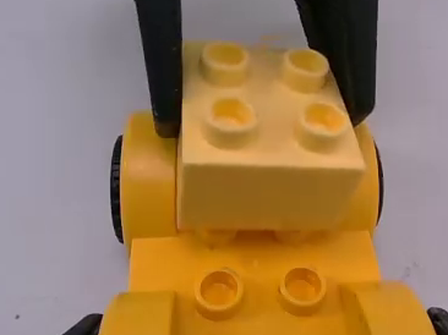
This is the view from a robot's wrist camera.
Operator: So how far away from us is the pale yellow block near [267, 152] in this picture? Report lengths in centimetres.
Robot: 8.4
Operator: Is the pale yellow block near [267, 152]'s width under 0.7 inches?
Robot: No
